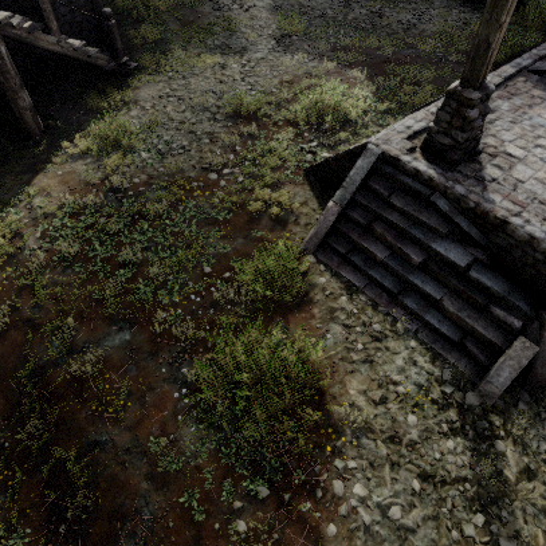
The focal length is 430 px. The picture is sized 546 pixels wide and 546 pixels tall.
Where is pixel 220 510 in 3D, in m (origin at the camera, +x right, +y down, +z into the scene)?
(-0.65, 2.86, 5.50)

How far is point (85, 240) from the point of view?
324 inches

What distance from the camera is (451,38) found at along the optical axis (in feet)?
45.8

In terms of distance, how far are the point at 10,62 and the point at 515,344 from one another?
1102cm

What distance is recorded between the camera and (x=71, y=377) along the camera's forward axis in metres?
6.57

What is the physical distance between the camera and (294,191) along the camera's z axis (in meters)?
9.13

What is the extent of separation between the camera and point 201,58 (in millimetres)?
12855

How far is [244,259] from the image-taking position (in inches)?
293

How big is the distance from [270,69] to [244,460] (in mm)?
11022

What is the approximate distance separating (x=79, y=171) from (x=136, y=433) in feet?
20.2

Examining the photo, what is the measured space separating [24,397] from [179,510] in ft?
9.81

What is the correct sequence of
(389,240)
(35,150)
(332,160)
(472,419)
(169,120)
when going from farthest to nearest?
(169,120) → (35,150) → (332,160) → (389,240) → (472,419)

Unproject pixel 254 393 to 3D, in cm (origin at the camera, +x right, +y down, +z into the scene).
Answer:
(-27, 166, 622)

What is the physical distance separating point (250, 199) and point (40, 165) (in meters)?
5.01

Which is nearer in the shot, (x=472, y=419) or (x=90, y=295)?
(x=472, y=419)

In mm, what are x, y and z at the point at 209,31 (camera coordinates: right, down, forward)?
(-2143, -8210, 13834)

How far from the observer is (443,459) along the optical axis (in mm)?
5864

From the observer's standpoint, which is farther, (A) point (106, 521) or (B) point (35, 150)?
(B) point (35, 150)

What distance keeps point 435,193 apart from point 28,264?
287 inches

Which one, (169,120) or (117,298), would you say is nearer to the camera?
(117,298)

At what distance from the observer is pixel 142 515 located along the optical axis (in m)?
5.63

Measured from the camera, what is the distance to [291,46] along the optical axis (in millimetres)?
13641

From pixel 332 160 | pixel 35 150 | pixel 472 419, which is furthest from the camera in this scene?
pixel 35 150
